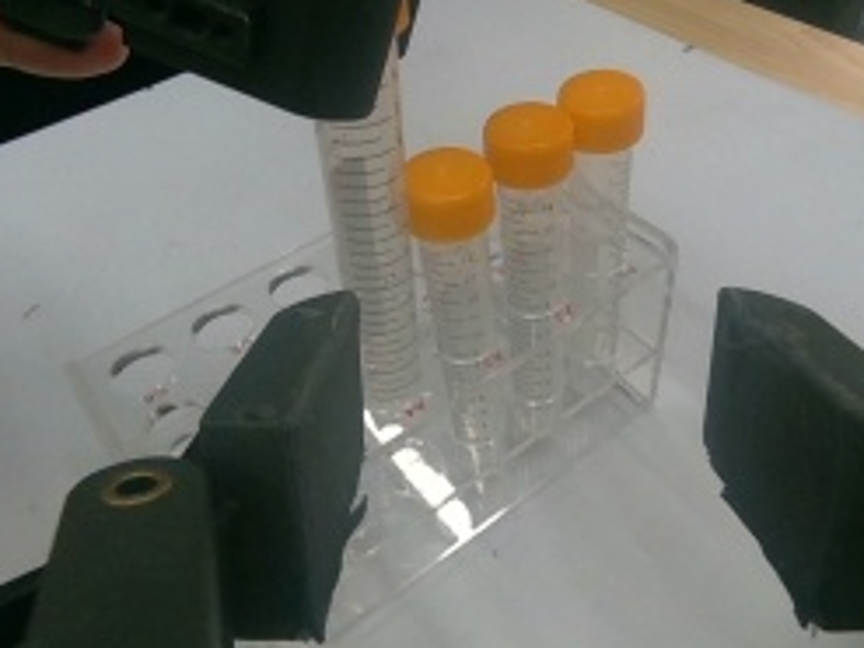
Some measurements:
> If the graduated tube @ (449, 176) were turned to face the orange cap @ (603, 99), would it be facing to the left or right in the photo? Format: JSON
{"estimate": "right"}
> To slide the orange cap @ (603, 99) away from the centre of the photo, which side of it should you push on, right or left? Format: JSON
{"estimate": "left"}
